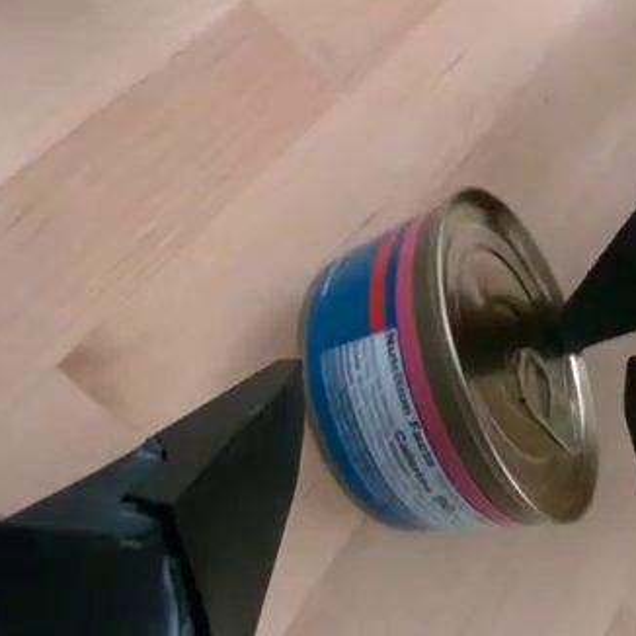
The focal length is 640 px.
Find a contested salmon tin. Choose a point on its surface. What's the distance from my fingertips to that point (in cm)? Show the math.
Where the fingertips would meet: pixel (457, 393), depth ≈ 10.9 cm
Contested salmon tin: pixel (445, 373), depth ≈ 15.1 cm
Ahead = object depth - fingertip depth = 15.1 - 10.9 = 4.2 cm
Right of the fingertips ≈ 0.1 cm
Down from the fingertips ≈ 0.3 cm
Straight-line distance = √(ahead² + right² + down²) = √(4.2² + 0.1² + 0.3²) = 4.2 cm
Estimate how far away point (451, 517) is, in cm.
16.9
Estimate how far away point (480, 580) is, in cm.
20.1
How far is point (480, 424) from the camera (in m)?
0.150
